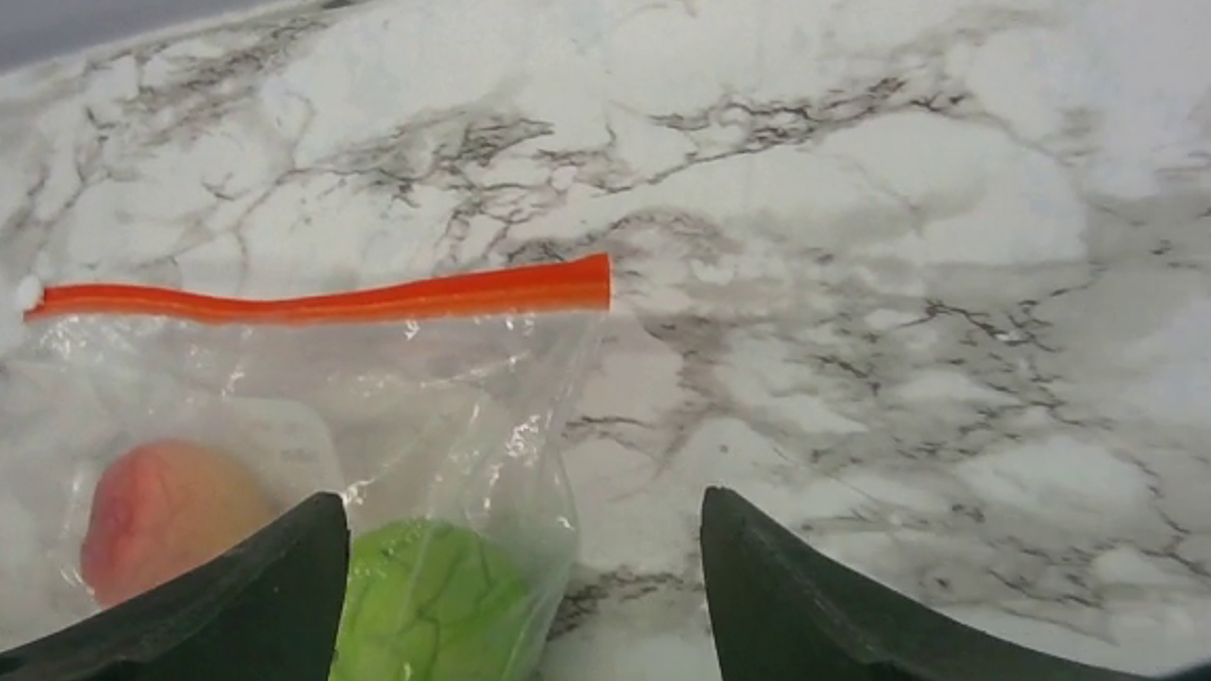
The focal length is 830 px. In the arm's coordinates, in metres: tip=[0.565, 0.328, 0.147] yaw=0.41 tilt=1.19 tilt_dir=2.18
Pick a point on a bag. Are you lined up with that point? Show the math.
Bag: at (162, 419)
Where the gripper would land, going straight down: (718, 560)
Offset right in the picture ≈ -0.248 m
Offset up in the picture ≈ 0.074 m
Picture right, in the arm's axes = (cos(yaw), sin(yaw)) = (cos(0.41), sin(0.41)) = (0.917, 0.399)
Picture up, in the arm's axes = (-sin(yaw), cos(yaw)) = (-0.399, 0.917)
Move = offset right * picture right + offset up * picture up = -0.248 * (0.917, 0.399) + 0.074 * (-0.399, 0.917) = (-0.257, -0.031) m
Target = tip + move = (0.565, 0.328) + (-0.257, -0.031) = (0.308, 0.297) m
Distance to move = sqrt((-0.257)^2 + (-0.031)^2) = 0.259 m
Lined up (within 0.02 m)? 0.259 >= 0.02, so no
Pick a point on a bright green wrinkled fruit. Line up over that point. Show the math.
Bright green wrinkled fruit: at (434, 629)
Where the gripper would land, going straight down: (718, 560)
Offset right in the picture ≈ -0.064 m
Offset up in the picture ≈ -0.020 m
Picture right, in the arm's axes = (cos(yaw), sin(yaw)) = (cos(0.41), sin(0.41)) = (0.917, 0.399)
Picture up, in the arm's axes = (-sin(yaw), cos(yaw)) = (-0.399, 0.917)
Move = offset right * picture right + offset up * picture up = -0.064 * (0.917, 0.399) + (-0.020) * (-0.399, 0.917) = (-0.051, -0.044) m
Target = tip + move = (0.565, 0.328) + (-0.051, -0.044) = (0.514, 0.284) m
Distance to move = sqrt((-0.051)^2 + (-0.044)^2) = 0.067 m
Lined up before moving (within 0.02 m)? 0.067 >= 0.02, so no
